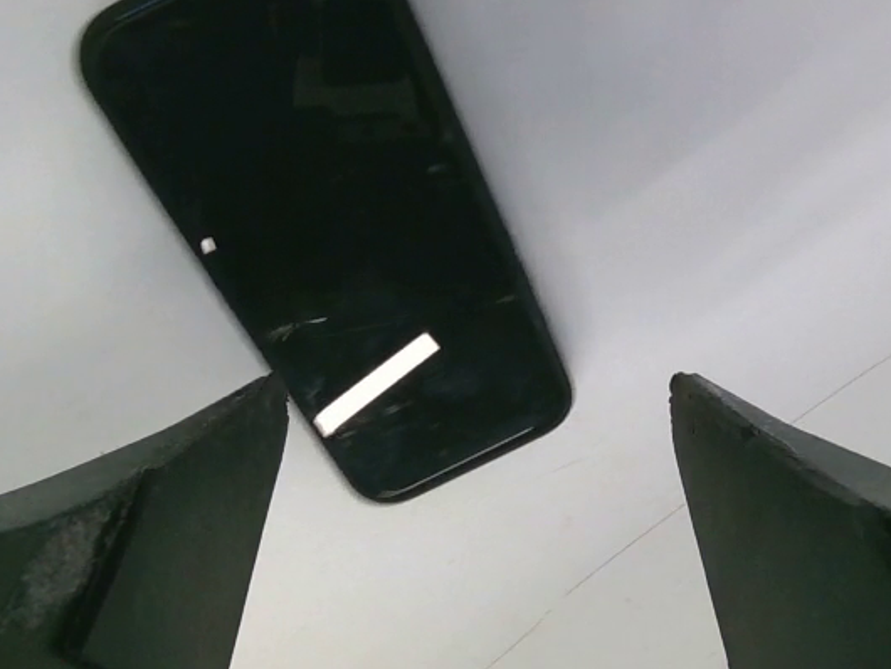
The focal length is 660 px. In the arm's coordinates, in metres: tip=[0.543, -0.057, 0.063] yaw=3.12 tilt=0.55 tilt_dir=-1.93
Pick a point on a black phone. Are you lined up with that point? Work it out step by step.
Black phone: at (318, 209)
Going straight down, the gripper lands at: (446, 322)
Error right in the picture ≈ -0.033 m
Error up in the picture ≈ 0.034 m
Picture right, in the arm's axes = (cos(yaw), sin(yaw)) = (cos(3.12), sin(3.12)) = (-1.000, 0.022)
Picture up, in the arm's axes = (-sin(yaw), cos(yaw)) = (-0.022, -1.000)
Move = error right × picture right + error up × picture up = -0.033 × (-1.000, 0.022) + 0.034 × (-0.022, -1.000) = (0.032, -0.035) m
Goal = tip + move = (0.543, -0.057) + (0.032, -0.035) = (0.575, -0.092) m
Distance to move = √(0.032² + (-0.035)²) = 0.047 m
Lined up (within 0.02 m)? 0.047 ≥ 0.02, so no
